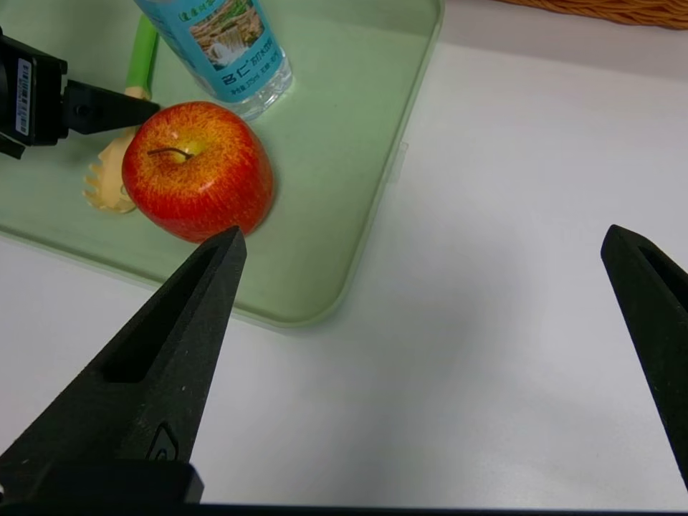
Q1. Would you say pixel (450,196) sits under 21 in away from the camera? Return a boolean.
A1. True

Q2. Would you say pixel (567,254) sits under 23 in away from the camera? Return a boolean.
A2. True

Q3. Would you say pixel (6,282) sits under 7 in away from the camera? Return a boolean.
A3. False

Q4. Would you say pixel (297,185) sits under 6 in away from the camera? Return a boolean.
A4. False

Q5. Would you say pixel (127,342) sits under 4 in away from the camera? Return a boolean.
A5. True

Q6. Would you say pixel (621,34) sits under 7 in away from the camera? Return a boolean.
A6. False

